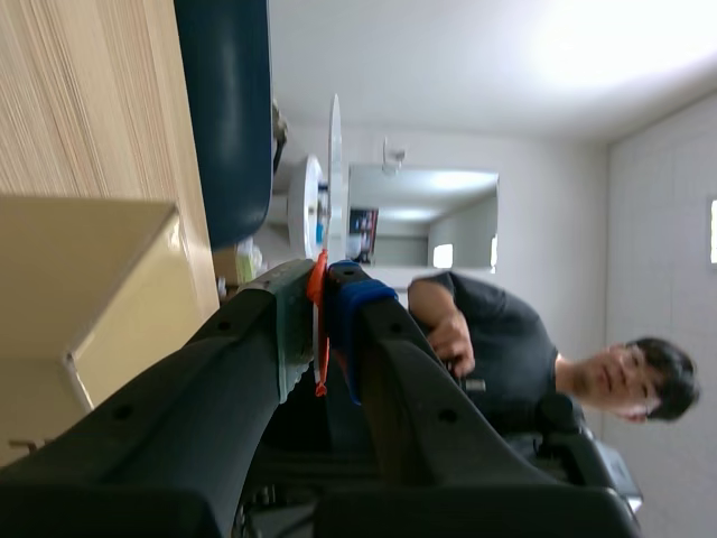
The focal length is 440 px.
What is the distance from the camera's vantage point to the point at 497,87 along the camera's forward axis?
2.07m

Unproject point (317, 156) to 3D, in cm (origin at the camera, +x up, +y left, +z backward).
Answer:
(66.6, 29.0, -265.7)

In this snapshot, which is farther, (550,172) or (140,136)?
(550,172)

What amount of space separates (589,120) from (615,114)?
0.412 feet

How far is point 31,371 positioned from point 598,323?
292.9 cm

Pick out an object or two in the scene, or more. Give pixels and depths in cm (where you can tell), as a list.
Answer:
- disc [334, 157]
- person [493, 349]: 104.4 cm

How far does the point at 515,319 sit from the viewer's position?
42.41 inches

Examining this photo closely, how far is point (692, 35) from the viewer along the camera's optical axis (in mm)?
1566

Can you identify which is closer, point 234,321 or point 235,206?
point 234,321

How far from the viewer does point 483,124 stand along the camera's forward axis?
250.1cm

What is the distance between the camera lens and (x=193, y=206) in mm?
507

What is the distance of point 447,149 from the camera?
2.66 metres

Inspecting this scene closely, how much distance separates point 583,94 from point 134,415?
95.08 inches

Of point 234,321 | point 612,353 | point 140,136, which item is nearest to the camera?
point 234,321

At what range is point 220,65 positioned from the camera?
0.50 m

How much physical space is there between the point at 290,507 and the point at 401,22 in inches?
63.42

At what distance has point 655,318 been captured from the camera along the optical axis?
220.8cm

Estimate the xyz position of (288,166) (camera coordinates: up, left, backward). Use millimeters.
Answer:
(596, 460, -2619)
